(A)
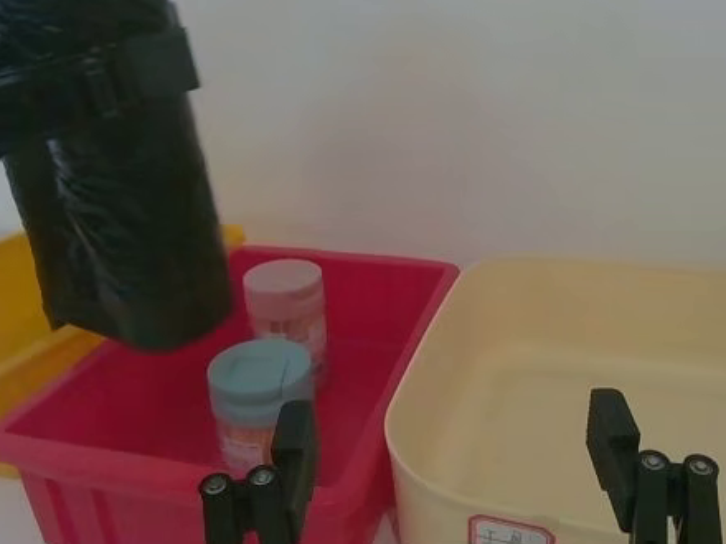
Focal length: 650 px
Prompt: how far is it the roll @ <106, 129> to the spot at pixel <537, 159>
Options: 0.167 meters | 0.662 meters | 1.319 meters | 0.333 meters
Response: 0.333 meters

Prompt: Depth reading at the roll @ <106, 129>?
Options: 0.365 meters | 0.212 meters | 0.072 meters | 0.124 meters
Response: 0.212 meters

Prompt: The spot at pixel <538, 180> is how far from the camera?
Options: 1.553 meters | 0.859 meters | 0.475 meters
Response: 0.475 meters

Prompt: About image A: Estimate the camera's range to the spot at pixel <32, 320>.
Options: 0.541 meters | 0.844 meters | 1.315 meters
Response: 0.541 meters

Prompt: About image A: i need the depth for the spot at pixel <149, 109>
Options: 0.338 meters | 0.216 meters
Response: 0.216 meters

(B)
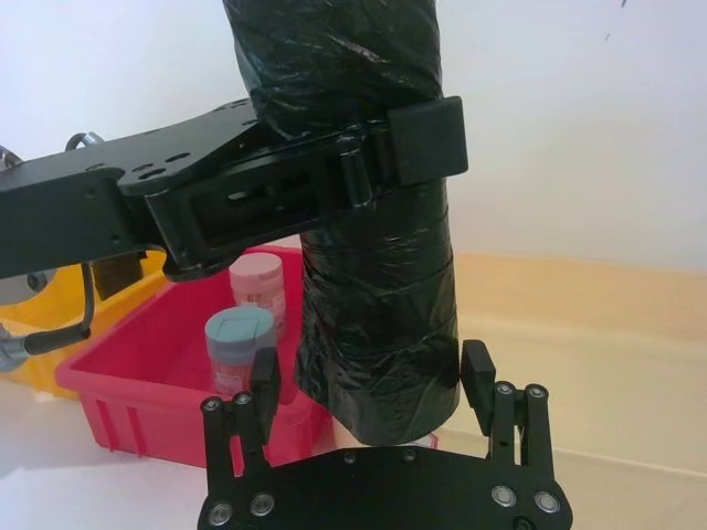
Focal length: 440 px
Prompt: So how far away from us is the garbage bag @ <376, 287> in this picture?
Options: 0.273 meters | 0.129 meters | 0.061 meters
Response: 0.129 meters

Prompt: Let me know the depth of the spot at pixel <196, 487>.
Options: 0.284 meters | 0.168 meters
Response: 0.284 meters

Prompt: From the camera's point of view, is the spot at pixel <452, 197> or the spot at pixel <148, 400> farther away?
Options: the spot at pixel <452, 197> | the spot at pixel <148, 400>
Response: the spot at pixel <452, 197>

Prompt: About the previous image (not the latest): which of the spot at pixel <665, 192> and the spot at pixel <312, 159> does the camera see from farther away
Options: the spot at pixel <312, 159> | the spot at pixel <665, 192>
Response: the spot at pixel <312, 159>

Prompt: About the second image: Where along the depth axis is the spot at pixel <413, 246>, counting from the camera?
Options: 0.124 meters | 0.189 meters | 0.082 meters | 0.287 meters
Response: 0.124 meters

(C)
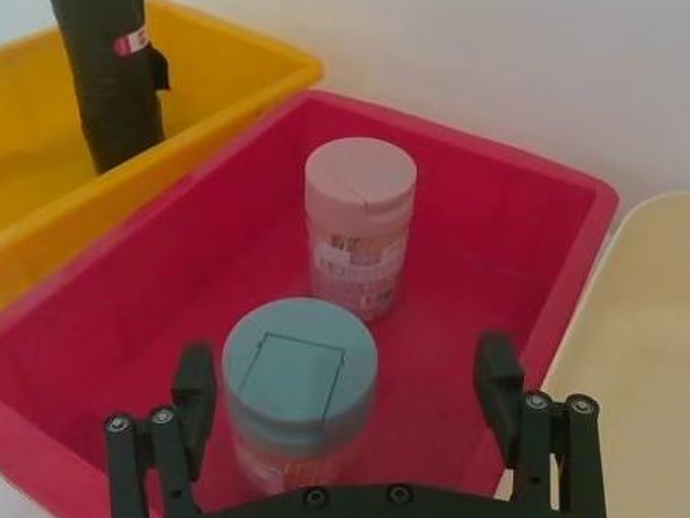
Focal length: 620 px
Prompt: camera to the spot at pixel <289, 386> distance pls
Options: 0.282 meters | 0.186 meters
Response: 0.186 meters

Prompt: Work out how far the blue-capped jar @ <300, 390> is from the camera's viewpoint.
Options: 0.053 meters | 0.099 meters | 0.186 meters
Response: 0.186 meters

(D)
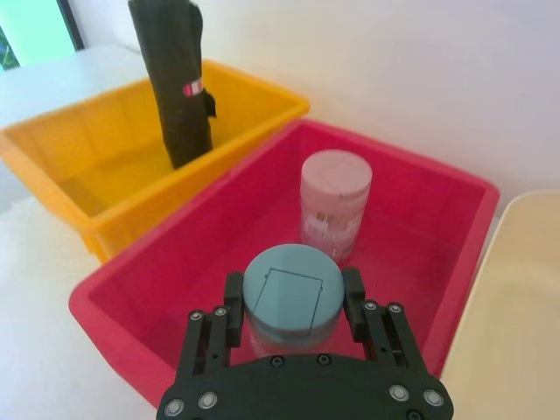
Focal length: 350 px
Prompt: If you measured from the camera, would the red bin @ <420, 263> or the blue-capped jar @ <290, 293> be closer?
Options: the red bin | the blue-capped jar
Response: the blue-capped jar

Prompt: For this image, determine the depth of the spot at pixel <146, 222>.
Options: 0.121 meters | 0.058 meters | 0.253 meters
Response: 0.253 meters

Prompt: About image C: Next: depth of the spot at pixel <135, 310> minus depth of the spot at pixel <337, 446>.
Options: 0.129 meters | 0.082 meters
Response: 0.082 meters

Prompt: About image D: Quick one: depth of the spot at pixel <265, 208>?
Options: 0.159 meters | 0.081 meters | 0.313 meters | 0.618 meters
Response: 0.313 meters

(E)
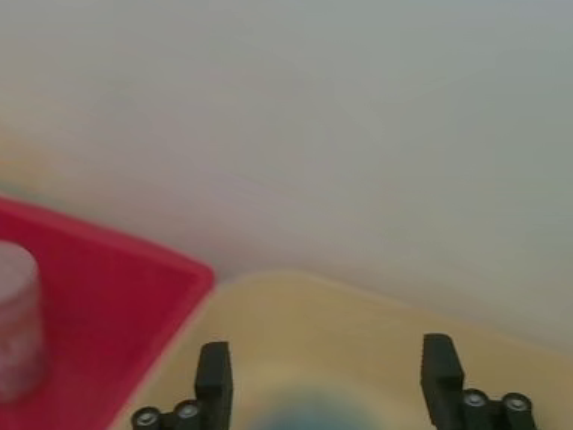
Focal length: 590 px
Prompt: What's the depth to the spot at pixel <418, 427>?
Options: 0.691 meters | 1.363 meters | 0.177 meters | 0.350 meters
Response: 0.350 meters

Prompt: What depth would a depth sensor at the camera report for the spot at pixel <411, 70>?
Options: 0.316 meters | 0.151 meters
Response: 0.316 meters

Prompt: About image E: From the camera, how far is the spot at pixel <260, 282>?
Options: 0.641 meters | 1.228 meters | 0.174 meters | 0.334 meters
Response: 0.334 meters

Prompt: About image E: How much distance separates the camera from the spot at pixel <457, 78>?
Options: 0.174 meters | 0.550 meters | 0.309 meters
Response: 0.309 meters

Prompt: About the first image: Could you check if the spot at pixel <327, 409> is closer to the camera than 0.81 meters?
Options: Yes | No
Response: Yes

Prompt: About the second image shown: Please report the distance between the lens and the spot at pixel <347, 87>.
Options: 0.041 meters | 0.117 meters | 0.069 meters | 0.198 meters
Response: 0.117 meters

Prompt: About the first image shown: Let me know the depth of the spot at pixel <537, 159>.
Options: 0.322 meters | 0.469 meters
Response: 0.469 meters

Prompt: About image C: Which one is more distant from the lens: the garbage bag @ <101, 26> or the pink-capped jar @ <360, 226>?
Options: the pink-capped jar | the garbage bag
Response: the garbage bag

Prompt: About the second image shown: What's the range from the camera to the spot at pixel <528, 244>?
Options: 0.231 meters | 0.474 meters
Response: 0.474 meters

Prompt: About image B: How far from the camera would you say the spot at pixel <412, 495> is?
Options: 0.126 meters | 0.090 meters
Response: 0.090 meters

